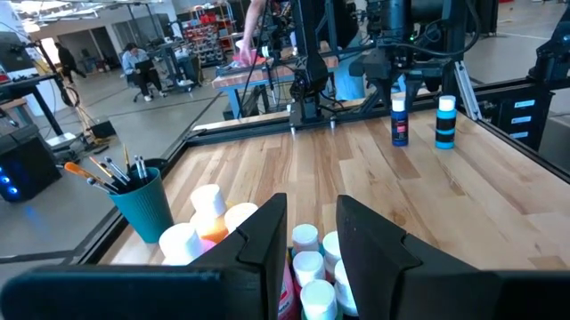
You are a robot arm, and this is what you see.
Going by the photo, to move the white cap at (317, 292) to where the teal bin at (143, 207) is, would you go right or left?
left
If the white cap at (317, 292) were pushed to the teal bin at (143, 207), would it move closer to the viewer or farther from the viewer?
farther
To get to the white cap at (317, 292), does the teal bin at (143, 207) need to travel up or down in the frame?
down
